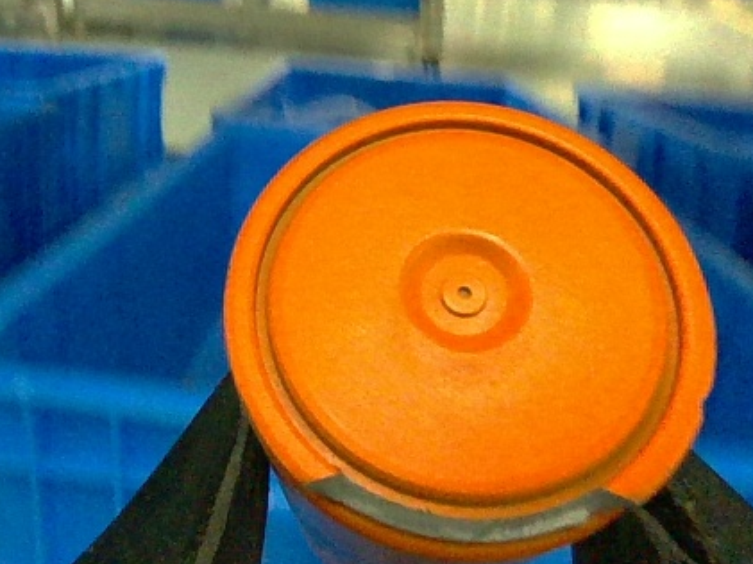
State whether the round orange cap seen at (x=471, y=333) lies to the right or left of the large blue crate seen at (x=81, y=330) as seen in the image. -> right
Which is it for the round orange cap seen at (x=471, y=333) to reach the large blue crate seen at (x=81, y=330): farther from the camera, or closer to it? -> farther
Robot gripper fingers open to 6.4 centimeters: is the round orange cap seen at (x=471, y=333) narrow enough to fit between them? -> yes
